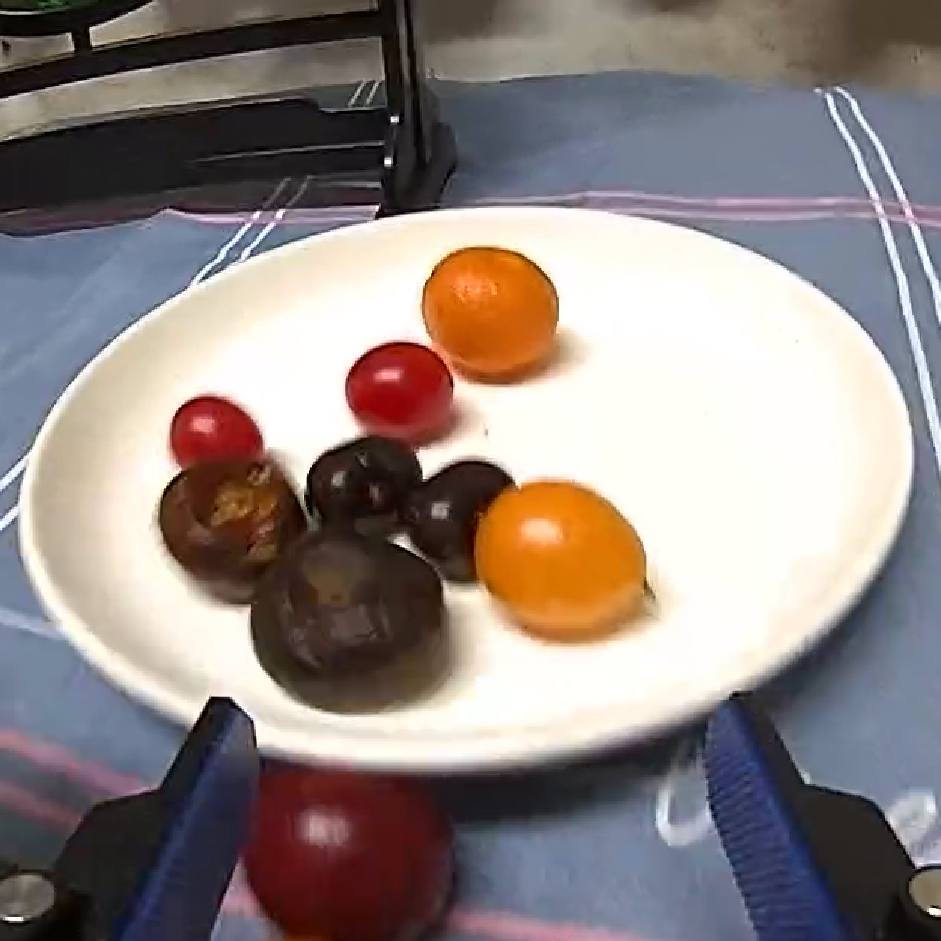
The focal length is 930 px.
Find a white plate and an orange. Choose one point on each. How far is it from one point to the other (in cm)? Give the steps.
White plate: at (705, 389), depth: about 29.1 cm
Orange: at (487, 307), depth: about 29.2 cm
Gap in the image plane: about 7.5 cm
Depth gap = 29.2 - 29.1 = 0.1 cm
Total distance = sqrt(gap in the image plane^2 + depth gap^2) = sqrt(7.5^2 + 0.1^2) = 7.5 cm
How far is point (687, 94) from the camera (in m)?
0.510
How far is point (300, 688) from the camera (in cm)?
20.1
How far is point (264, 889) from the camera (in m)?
0.155
